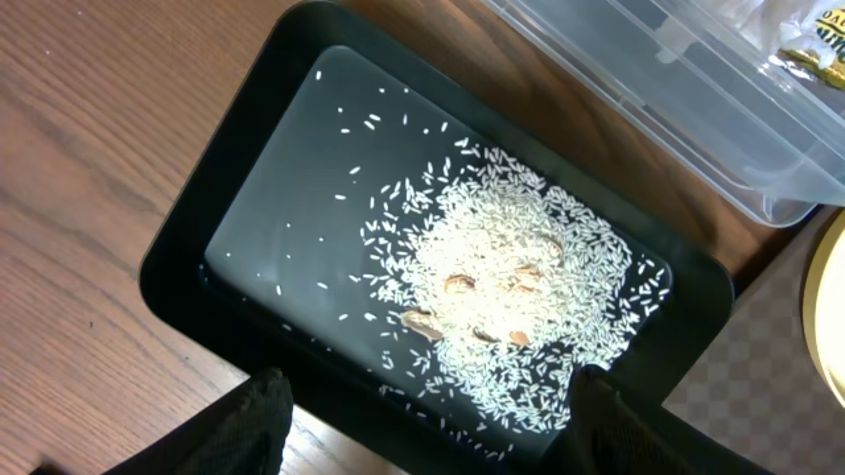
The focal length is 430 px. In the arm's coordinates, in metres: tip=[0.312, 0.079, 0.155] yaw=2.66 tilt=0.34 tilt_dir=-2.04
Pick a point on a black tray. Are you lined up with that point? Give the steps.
Black tray: pixel (321, 37)
Going straight down, the gripper lands at: (425, 263)
Gap right in the picture ≈ -0.058 m
Gap up in the picture ≈ 0.126 m
Picture right, in the arm's axes = (cos(yaw), sin(yaw)) = (cos(2.66), sin(2.66)) = (-0.886, 0.463)
Picture up, in the arm's axes = (-sin(yaw), cos(yaw)) = (-0.463, -0.886)
Move = gap right · picture right + gap up · picture up = -0.058 · (-0.886, 0.463) + 0.126 · (-0.463, -0.886) = (-0.007, -0.138) m
New position = tip + move = (0.312, 0.079) + (-0.007, -0.138) = (0.305, -0.059) m
Distance to move = √((-0.007)² + (-0.138)²) = 0.138 m
Lined up (within 0.02 m)? 0.138 ≥ 0.02, so no
